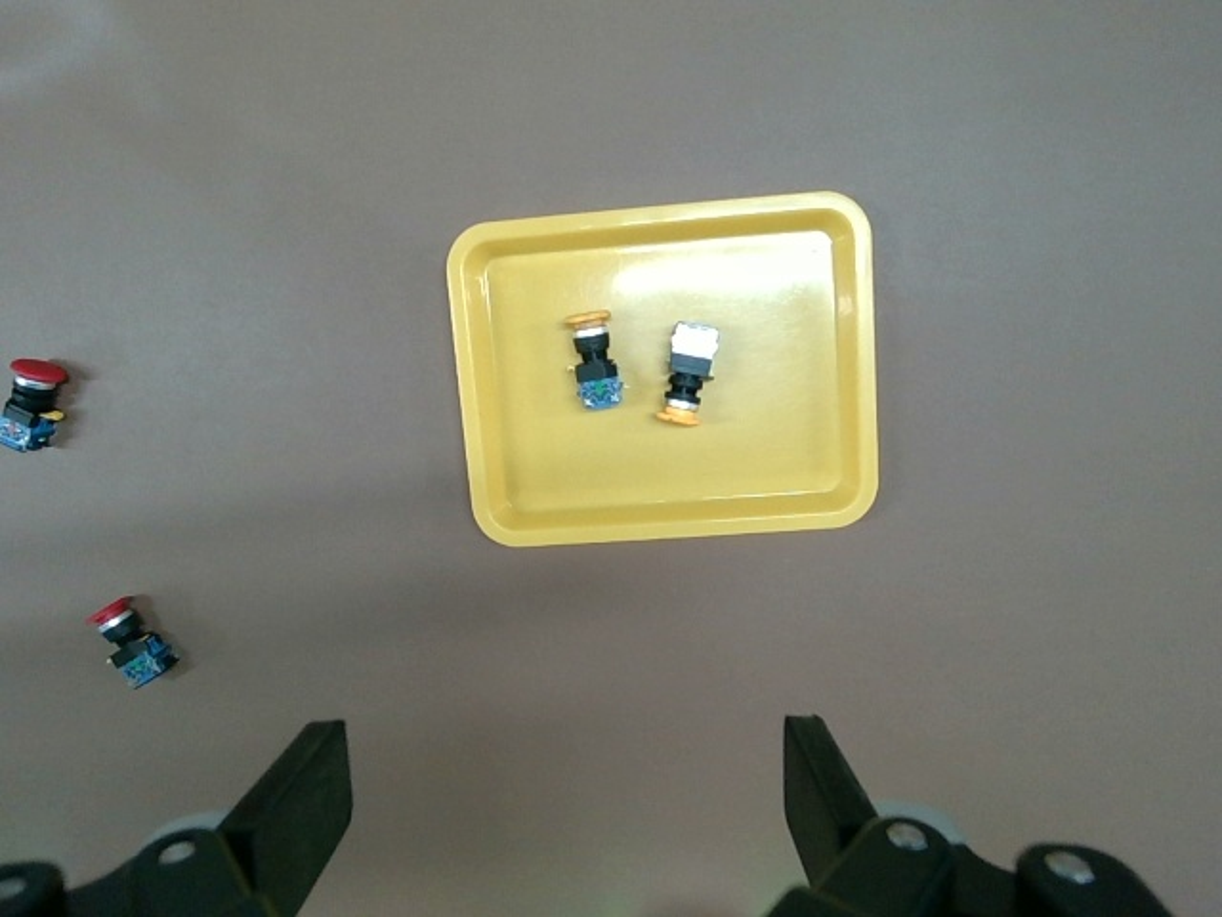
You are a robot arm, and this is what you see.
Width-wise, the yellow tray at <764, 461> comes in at 0.332 m.
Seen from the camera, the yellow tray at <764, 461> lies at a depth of 0.622 m.
